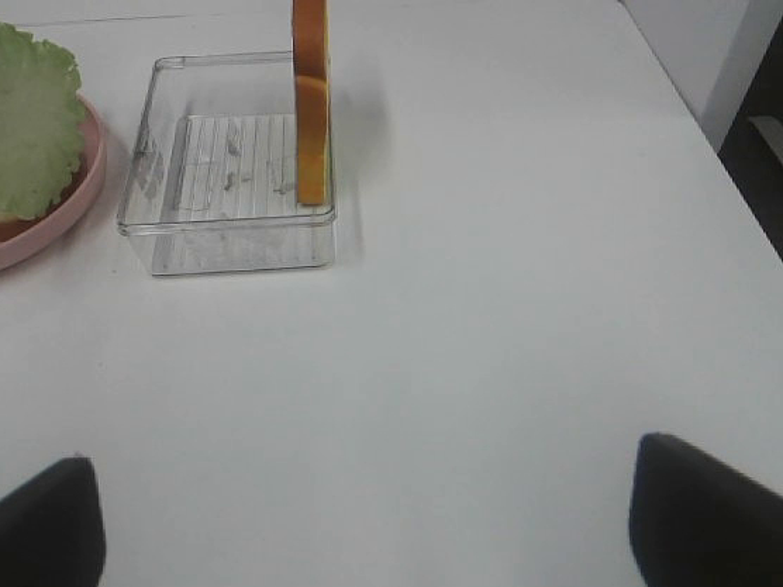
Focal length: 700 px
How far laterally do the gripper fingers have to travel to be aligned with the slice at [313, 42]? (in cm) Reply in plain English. For the fingers to line up with the slice at [313, 42], the hand should shift 1.7 cm to the left.
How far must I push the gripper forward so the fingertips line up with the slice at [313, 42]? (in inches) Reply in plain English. For the fingertips to be even with the slice at [313, 42], the arm must advance 13.2 in.
